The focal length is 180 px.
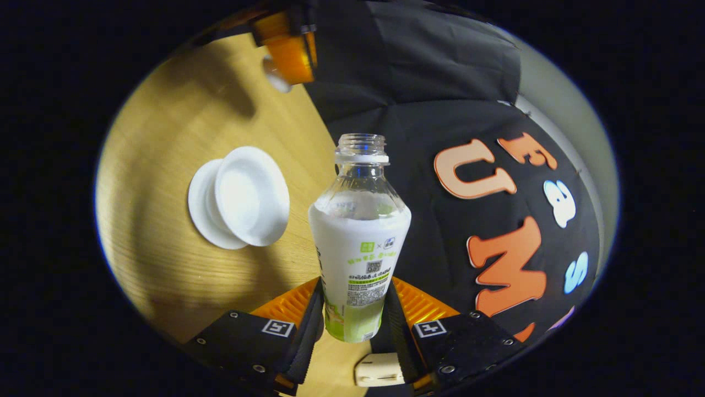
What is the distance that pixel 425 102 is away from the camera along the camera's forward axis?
0.78m

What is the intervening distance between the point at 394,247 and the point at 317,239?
0.04m

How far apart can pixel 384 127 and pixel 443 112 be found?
36.0 centimetres

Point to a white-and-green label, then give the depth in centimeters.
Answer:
[358,247], 8.1 centimeters

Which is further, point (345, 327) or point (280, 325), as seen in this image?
point (345, 327)

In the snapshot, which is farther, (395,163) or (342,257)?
(395,163)

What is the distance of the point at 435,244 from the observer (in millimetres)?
497

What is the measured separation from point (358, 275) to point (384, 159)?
0.07 m

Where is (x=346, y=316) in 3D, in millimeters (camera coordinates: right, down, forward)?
(-6, 96, 106)

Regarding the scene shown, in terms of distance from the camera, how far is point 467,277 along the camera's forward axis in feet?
1.33

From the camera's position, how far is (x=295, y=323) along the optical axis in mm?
73

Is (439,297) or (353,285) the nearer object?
(353,285)

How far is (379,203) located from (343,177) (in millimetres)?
26

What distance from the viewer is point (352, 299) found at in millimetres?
97

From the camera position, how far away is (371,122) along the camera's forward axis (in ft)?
2.70

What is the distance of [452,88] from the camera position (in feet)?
2.25

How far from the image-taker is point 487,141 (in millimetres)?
609

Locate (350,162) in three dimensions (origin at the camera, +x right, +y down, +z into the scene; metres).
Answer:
(-0.002, -0.024, 0.091)
